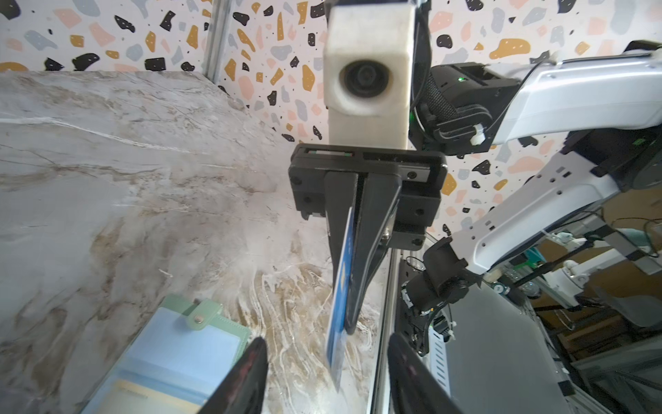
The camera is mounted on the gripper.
**Question:** Which lies at the greater depth: the point at column 307, row 341 or the point at column 296, row 177?
A: the point at column 307, row 341
B: the point at column 296, row 177
**Answer:** A

**Question:** Find the depth of the point at column 563, row 37.
A: 30.5 cm
B: 49.2 cm
**Answer:** B

**Question:** depth check: the point at column 189, row 88 beyond the point at column 476, row 265?
A: No
B: Yes
**Answer:** B

**Question:** Between the point at column 587, row 17 and the point at column 95, row 134, how far is it?
A: 19.8 cm
B: 55.4 cm
C: 92.5 cm
D: 33.1 cm
**Answer:** C

**Question:** Which sits further from the lens, the point at column 587, row 17 or the point at column 95, row 134?
A: the point at column 587, row 17
B: the point at column 95, row 134
**Answer:** A

**Question:** dist the point at column 296, row 177 to the point at column 476, row 265?
A: 169.1 cm
B: 78.3 cm
C: 36.2 cm
**Answer:** C

**Question:** how far is the point at column 563, row 37 from the point at column 189, row 88 in real life
A: 192.8 cm
B: 85.4 cm
C: 128.4 cm
D: 289.6 cm
**Answer:** B

